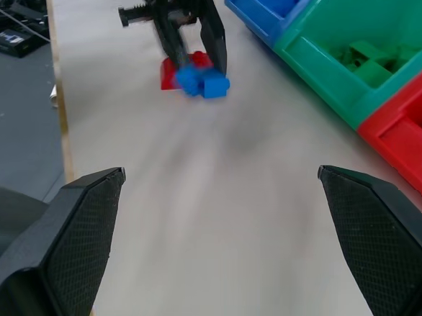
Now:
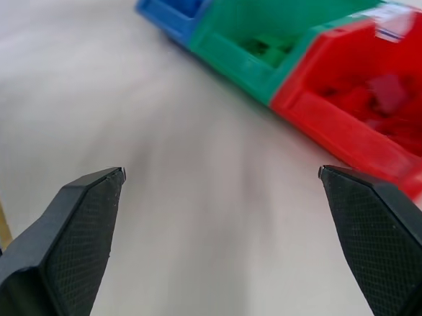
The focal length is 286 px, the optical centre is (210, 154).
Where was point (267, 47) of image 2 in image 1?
[365, 58]
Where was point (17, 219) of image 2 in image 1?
hidden
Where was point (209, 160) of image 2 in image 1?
[277, 180]
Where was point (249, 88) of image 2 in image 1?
[336, 105]
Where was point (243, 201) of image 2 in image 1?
[307, 236]
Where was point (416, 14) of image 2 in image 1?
out of view
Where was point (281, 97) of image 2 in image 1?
[374, 123]
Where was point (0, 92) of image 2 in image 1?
[87, 75]
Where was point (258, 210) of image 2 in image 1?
[323, 251]
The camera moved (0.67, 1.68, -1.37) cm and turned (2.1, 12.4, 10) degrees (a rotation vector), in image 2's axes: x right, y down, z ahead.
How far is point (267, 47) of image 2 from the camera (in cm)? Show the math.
In image 1: (365, 58)
Lens distortion: small
With the camera's turn undone = (365, 58) rotated by (-2.1, -12.4, -10) degrees = (275, 59)
Shift in y = 59 - 47 = 12 px
Pixels from centre = 59 - 154 = -95 px
Depth = (focal length * move down - pixels from centre * move ahead) / shift = (286 * 1.68 - (-95) * (-1.37)) / 12 = (480.48 - 130.15) / 12 = 350.33 / 12 = 29.2 cm
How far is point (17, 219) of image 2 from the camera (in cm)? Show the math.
In image 1: hidden, so can't triangulate
Estimated depth: about 17.7 cm
